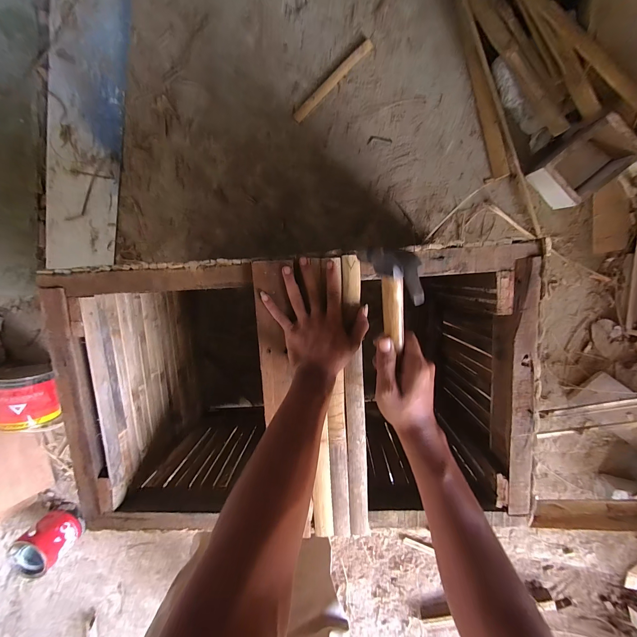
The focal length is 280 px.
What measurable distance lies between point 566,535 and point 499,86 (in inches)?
52.95

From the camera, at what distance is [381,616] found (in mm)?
1085

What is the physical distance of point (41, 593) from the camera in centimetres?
120.0

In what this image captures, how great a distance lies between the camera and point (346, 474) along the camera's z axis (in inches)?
18.55

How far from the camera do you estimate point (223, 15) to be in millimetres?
767

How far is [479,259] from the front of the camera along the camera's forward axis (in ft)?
1.36

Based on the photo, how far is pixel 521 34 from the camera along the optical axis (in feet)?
2.15

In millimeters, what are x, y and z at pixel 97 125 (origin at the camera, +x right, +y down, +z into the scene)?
(-635, -557, 820)

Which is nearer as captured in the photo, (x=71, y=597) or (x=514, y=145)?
(x=514, y=145)

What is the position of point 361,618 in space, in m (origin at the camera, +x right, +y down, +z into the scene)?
(0.167, 1.153, 1.095)

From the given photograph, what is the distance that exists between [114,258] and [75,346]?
1.731 ft

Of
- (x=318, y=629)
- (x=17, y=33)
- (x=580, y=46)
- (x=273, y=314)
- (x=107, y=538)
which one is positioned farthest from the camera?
(x=107, y=538)

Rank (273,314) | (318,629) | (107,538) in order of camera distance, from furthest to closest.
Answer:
(107,538), (318,629), (273,314)

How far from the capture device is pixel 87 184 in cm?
85.1

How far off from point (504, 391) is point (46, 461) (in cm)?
144.4

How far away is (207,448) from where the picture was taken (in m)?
0.77

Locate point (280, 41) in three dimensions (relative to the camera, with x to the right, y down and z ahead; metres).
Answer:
(-0.101, -0.744, 0.766)

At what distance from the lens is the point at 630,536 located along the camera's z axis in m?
0.89

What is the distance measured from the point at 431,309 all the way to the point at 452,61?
64.3cm

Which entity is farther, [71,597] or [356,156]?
[71,597]

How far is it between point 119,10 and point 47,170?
47.7 centimetres

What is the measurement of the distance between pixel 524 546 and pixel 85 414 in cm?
130.9

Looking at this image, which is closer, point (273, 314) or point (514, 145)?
point (273, 314)
